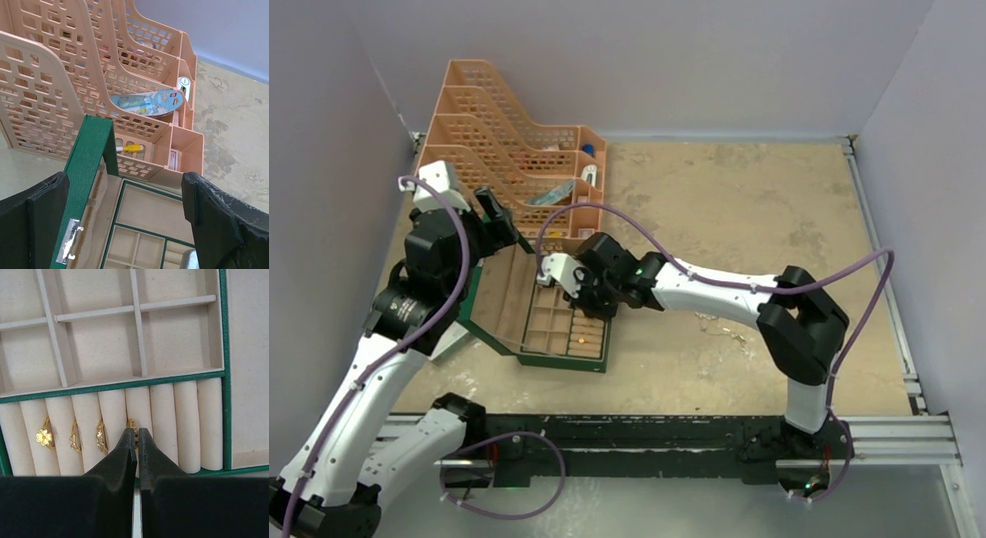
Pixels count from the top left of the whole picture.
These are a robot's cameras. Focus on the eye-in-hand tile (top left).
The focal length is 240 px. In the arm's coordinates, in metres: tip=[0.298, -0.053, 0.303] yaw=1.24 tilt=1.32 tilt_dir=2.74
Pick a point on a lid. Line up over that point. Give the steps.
Lid: pixel (93, 146)
Where the gripper would land: (89, 222)
Error right in the picture ≈ -0.018 m
Error up in the picture ≈ 0.048 m
Picture right, in the arm's axes = (cos(yaw), sin(yaw)) = (cos(1.24), sin(1.24)) = (0.325, 0.946)
Picture up, in the arm's axes = (-sin(yaw), cos(yaw)) = (-0.946, 0.325)
Move = error right × picture right + error up × picture up = -0.018 × (0.325, 0.946) + 0.048 × (-0.946, 0.325) = (-0.051, -0.001) m
Goal = tip + move = (0.298, -0.053) + (-0.051, -0.001) = (0.247, -0.054) m
Length of the move = √((-0.051)² + (-0.001)²) = 0.051 m
Lined up already (within 0.02 m)? 0.051 ≥ 0.02, so no
